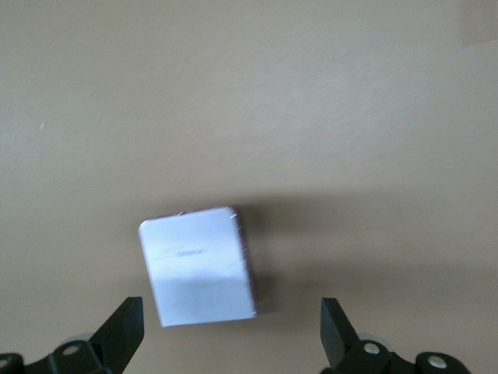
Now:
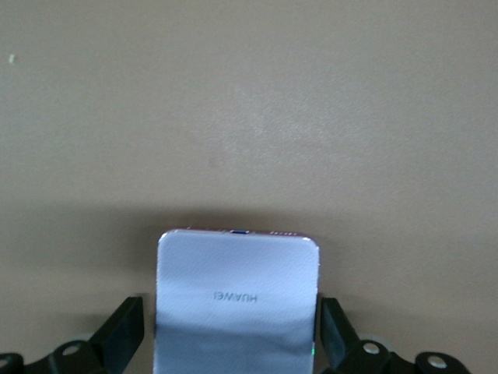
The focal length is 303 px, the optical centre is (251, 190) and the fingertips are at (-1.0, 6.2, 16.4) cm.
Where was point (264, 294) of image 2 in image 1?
[206, 247]
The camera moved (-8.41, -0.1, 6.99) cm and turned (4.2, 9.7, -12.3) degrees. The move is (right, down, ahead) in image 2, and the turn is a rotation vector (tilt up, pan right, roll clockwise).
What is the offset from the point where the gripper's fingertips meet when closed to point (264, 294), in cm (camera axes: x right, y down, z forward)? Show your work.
Match in image 1: (206, 247)
Lens distortion: small
Without the rotation = (206, 247) rotated by (-4.2, -9.7, 12.3) degrees = (136, 256)
Parallax in x = 136 - 264 = -128 px
Pixels from centre = 136 - 251 = -115 px
Depth = (focal length * move right - pixels from centre * move ahead) / parallax = (303 * (-8.41) - (-115) * 6.99) / (-128) = (-2548.23 - (-803.85)) / (-128) = -1744.38 / (-128) = 13.6 cm
Right of the camera = (x - centre x) * depth / focal length = (264 - 251) * 13.6 / 303 = 0.6 cm
Down from the camera = (y - centre y) * depth / focal length = (294 - 190) * 13.6 / 303 = 4.7 cm
Offset = (right, down, depth) - fingertips = (0.6, 4.7, 13.6) - (-1.0, 6.2, 16.4) = (1.6, -1.5, -2.8) cm
Between the fingers? maybe
